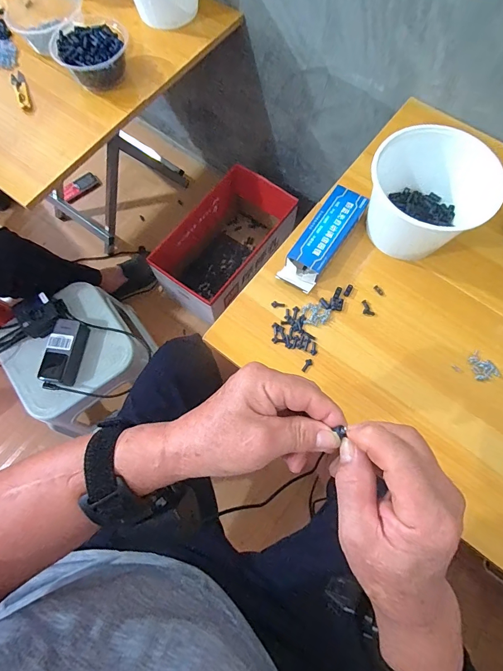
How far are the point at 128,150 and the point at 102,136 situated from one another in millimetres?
566

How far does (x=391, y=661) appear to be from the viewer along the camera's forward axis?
243mm

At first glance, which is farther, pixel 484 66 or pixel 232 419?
pixel 484 66

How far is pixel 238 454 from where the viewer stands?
0.773ft

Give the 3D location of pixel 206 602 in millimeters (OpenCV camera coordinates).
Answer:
(-44, 260, 350)

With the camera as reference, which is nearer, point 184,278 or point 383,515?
point 383,515

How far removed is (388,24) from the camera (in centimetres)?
59.8

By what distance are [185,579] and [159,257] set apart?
2.528ft

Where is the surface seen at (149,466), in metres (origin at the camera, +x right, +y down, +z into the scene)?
(-0.071, 0.091, 0.250)

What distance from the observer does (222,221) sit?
1.11m

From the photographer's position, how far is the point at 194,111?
3.573 feet

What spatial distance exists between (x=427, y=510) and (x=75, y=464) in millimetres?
233

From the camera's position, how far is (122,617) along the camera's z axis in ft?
0.93

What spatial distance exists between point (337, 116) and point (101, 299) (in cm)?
67.1

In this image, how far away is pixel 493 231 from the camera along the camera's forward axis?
568 millimetres

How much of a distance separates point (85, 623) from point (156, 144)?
127.2 centimetres

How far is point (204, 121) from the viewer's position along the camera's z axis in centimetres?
110.2

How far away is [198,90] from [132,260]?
1.712 ft

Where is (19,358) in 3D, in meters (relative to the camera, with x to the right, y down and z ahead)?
(-0.501, 0.050, 0.771)

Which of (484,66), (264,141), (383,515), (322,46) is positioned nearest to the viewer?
(383,515)

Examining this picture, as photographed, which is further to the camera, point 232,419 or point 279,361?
point 279,361

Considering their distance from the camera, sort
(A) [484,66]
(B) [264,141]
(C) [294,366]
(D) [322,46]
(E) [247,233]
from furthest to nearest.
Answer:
1. (E) [247,233]
2. (B) [264,141]
3. (D) [322,46]
4. (A) [484,66]
5. (C) [294,366]

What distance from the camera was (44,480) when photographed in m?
0.26
